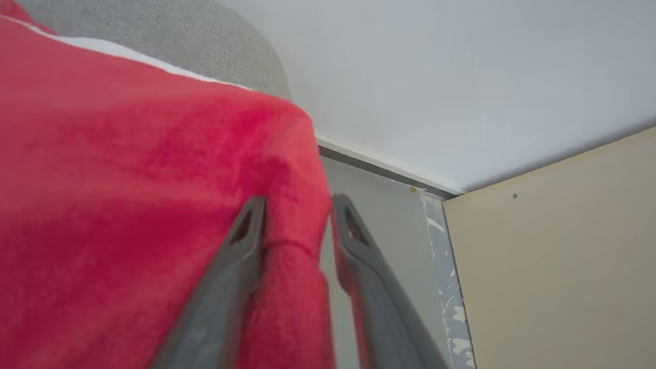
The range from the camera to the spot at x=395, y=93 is 564 millimeters.
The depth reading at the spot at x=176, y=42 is 235 millimeters.
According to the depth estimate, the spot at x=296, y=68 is 496 millimeters from the camera.
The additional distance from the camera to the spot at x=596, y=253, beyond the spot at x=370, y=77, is 138 millimeters.
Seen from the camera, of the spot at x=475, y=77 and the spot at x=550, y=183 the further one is the spot at x=550, y=183.
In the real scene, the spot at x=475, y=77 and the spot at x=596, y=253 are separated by 491 millimeters, point to point.
